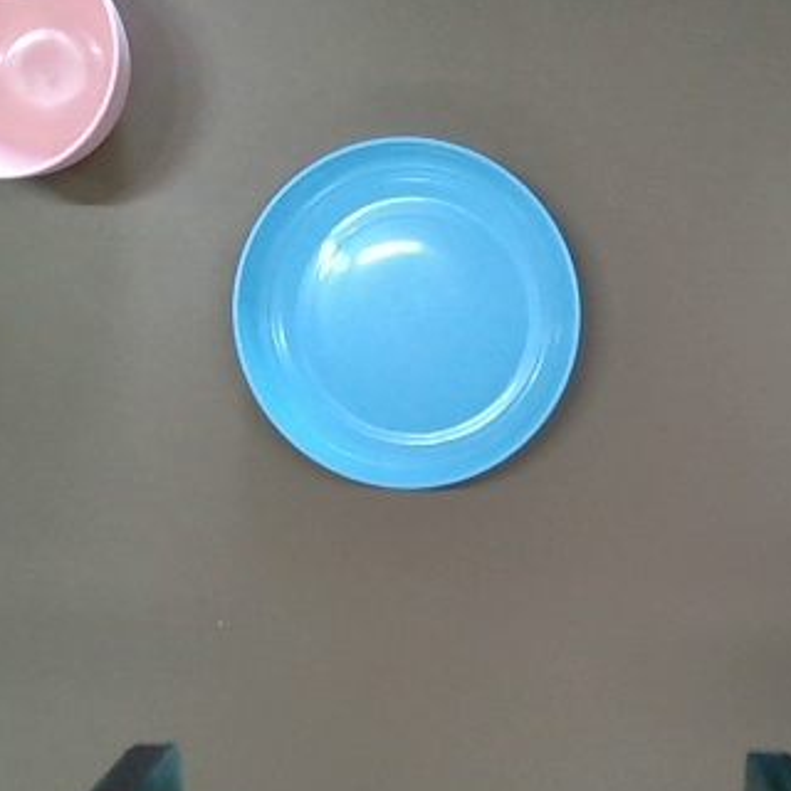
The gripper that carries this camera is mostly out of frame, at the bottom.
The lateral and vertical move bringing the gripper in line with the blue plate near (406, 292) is 2.4 in to the left and 3.6 in up.
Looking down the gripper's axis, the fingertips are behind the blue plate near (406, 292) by 16.4 in.
